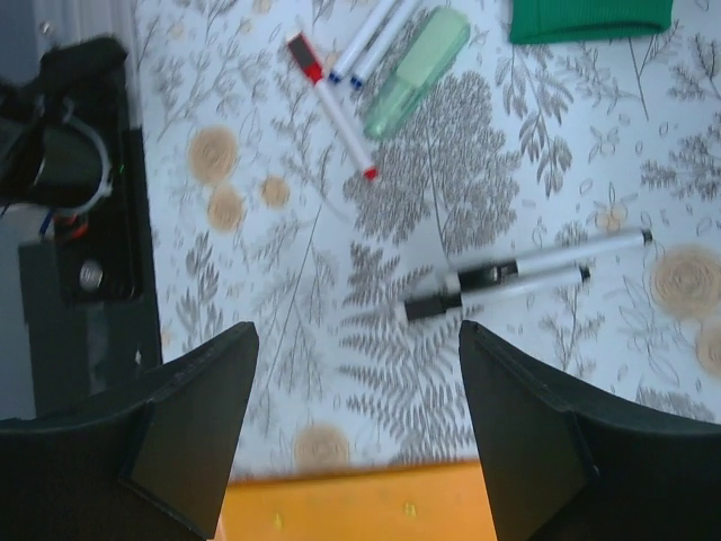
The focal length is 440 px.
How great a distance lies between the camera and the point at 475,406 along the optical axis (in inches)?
5.04

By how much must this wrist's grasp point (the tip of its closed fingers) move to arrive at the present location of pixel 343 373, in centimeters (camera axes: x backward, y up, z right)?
(-13.5, -4.4, -1.0)

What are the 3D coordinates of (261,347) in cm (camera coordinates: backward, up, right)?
(-29.8, -4.9, -6.7)

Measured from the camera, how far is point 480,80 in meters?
0.263

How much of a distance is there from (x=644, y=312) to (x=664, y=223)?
5.0 cm

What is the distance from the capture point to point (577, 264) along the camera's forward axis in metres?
0.247

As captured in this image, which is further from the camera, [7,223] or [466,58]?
[7,223]

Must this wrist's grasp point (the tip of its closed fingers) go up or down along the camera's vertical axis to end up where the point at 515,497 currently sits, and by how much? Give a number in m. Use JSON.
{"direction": "down", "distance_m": 0.029}

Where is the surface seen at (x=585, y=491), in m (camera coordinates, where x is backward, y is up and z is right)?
(-0.066, -0.033, 0.034)

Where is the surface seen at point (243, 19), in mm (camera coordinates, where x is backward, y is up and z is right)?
(-303, 176, -81)

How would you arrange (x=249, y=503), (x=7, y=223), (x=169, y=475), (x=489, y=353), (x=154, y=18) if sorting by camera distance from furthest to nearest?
(x=7, y=223)
(x=154, y=18)
(x=249, y=503)
(x=489, y=353)
(x=169, y=475)

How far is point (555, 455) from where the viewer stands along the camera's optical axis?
0.076 meters

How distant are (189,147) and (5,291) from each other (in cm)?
20.2

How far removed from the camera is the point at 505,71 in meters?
0.260

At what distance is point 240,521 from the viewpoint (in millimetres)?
287

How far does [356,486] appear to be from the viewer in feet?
0.888

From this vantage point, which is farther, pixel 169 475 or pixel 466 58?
pixel 466 58

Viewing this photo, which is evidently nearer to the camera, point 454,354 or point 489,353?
point 489,353

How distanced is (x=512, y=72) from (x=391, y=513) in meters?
0.273

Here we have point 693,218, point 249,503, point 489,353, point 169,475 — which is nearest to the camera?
point 169,475

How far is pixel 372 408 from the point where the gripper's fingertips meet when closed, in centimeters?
14.6

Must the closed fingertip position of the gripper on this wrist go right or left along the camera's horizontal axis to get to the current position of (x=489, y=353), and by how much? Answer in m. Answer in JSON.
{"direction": "right", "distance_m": 0.035}

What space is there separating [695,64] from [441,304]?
188 millimetres

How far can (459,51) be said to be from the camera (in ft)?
0.857

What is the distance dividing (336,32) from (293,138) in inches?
2.89

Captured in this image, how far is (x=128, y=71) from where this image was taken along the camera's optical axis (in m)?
0.328

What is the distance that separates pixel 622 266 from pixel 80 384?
0.383 m
